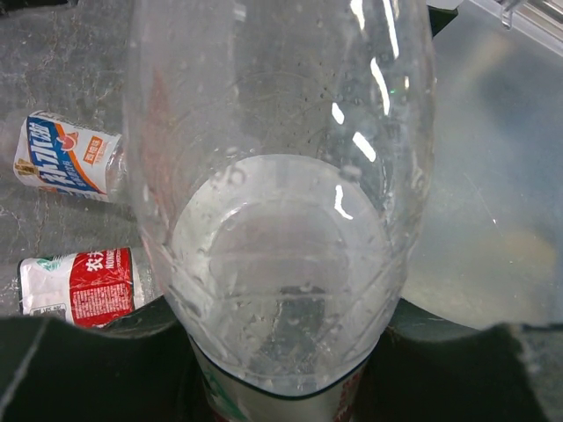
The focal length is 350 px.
Q1. Which is the more faraway one, the spot at pixel (544, 181) or the spot at pixel (141, 288)?
A1. The spot at pixel (544, 181) sits farther back.

Q2. Which is the more faraway one, the spot at pixel (84, 205) or the spot at pixel (548, 77)?
A2. The spot at pixel (548, 77) sits farther back.

Q3. Which is the more faraway one, the spot at pixel (76, 124) or the spot at pixel (470, 13)?
A3. The spot at pixel (470, 13) sits farther back.

Q4. Distance of the spot at pixel (474, 63) from the lens?
A4. It's 59.6 centimeters away.

